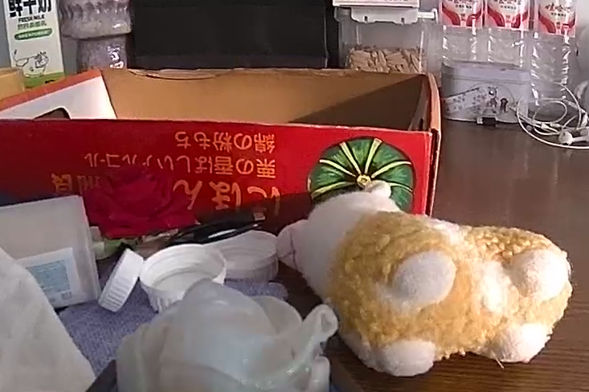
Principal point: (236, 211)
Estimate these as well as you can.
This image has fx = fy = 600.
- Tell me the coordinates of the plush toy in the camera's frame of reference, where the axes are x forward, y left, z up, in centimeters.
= (20.2, -8.0, -2.3)
